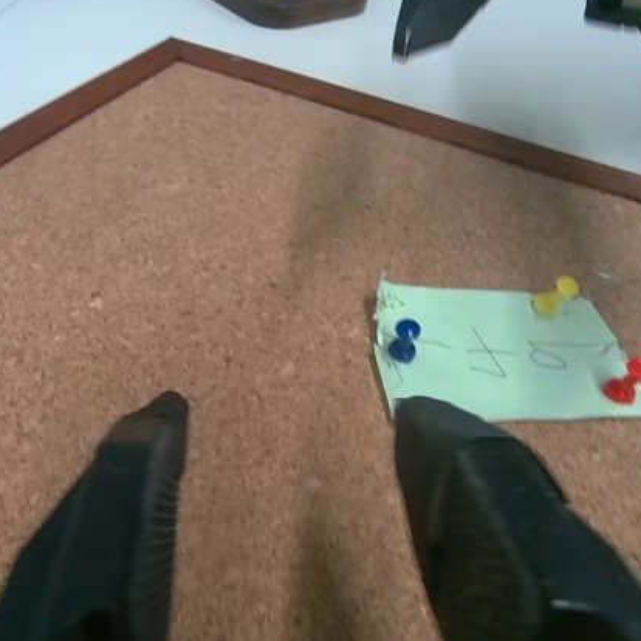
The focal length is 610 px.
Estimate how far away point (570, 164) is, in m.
0.25
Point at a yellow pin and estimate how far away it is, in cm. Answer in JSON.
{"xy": [553, 299], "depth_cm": 18.8}
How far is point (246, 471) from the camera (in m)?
0.15
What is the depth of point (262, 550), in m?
0.13
